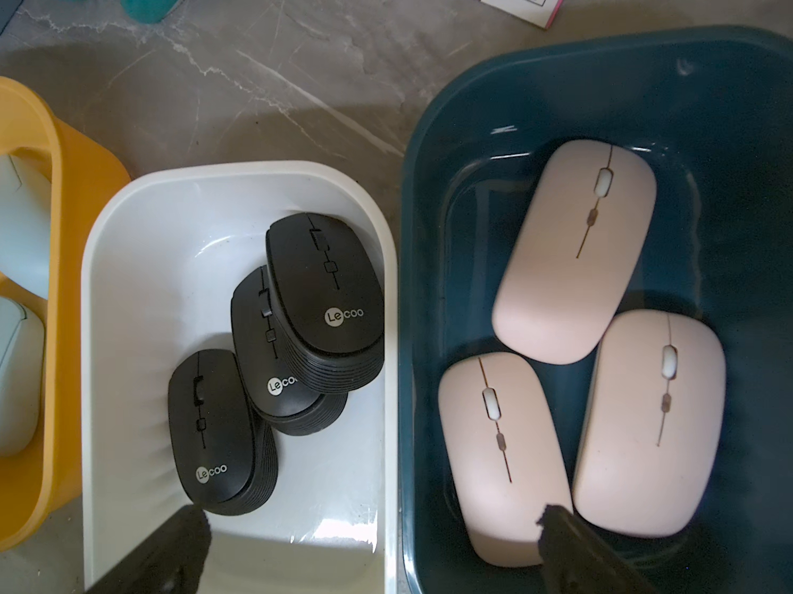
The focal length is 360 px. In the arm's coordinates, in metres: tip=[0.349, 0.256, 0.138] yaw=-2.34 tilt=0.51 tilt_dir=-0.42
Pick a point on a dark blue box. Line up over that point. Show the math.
Dark blue box: at (782, 277)
Where the gripper would land: (388, 445)
Gap right in the image ~ 0.164 m
Gap up in the image ~ 0.069 m
Image right, in the arm's axes = (cos(yaw), sin(yaw)) = (cos(-2.34), sin(-2.34)) = (-0.696, -0.718)
Image up, in the arm's axes = (-sin(yaw), cos(yaw)) = (0.718, -0.696)
Move = gap right * image right + gap up * image up = 0.164 * (-0.696, -0.718) + 0.069 * (0.718, -0.696) = (-0.065, -0.166) m
Goal = tip + move = (0.349, 0.256) + (-0.065, -0.166) = (0.284, 0.090) m
Length of the move = sqrt((-0.065)**2 + (-0.166)**2) = 0.178 m
Lined up before the move (within 0.02 m)? 0.178 >= 0.02, so no
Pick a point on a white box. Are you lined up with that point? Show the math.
White box: at (104, 309)
Where the gripper would land: (388, 445)
Gap right in the image ~ -0.153 m
Gap up in the image ~ 0.056 m
Image right, in the arm's axes = (cos(yaw), sin(yaw)) = (cos(-2.34), sin(-2.34)) = (-0.696, -0.718)
Image up, in the arm's axes = (-sin(yaw), cos(yaw)) = (0.718, -0.696)
Move = gap right * image right + gap up * image up = -0.153 * (-0.696, -0.718) + 0.056 * (0.718, -0.696) = (0.147, 0.071) m
Goal = tip + move = (0.349, 0.256) + (0.147, 0.071) = (0.496, 0.327) m
Length of the move = sqrt(0.147**2 + 0.071**2) = 0.163 m
Lined up (within 0.02 m)? 0.163 >= 0.02, so no
